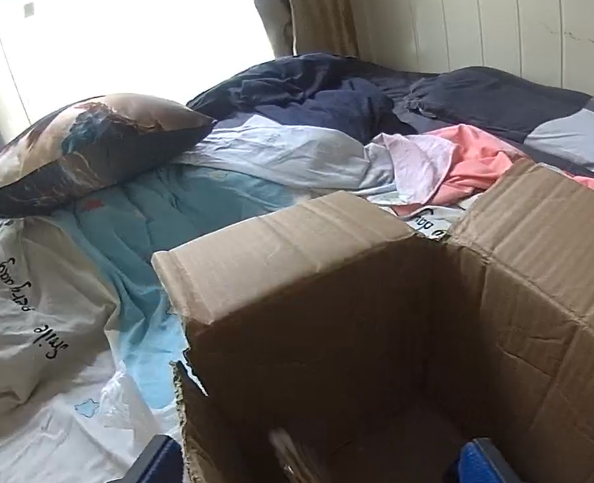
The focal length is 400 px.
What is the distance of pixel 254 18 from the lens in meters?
1.243

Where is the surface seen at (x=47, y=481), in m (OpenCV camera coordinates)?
(-0.260, 0.220, 0.295)

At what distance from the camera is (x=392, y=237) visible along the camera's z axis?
22.5 cm

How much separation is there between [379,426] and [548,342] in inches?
6.25

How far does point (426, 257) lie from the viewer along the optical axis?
9.16 inches

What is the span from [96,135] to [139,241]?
0.165m

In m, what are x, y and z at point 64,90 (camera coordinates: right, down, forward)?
(-0.722, -0.516, 1.062)

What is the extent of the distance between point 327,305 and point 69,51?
126.9 cm

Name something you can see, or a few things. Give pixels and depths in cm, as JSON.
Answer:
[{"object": "rumpled bed", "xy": [10, 343], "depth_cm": 38.7}]

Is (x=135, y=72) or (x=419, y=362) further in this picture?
(x=135, y=72)

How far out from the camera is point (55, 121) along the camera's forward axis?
497 mm

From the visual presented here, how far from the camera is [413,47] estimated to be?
1.256 m

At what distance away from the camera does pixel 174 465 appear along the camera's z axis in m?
0.097

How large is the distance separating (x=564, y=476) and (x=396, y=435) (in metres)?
0.135

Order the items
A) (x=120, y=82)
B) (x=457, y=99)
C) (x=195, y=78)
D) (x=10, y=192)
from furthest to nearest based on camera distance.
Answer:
(x=195, y=78)
(x=120, y=82)
(x=457, y=99)
(x=10, y=192)

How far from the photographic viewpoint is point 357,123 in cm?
64.2

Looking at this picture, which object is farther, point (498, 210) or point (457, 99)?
point (457, 99)

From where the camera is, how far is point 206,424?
165 millimetres
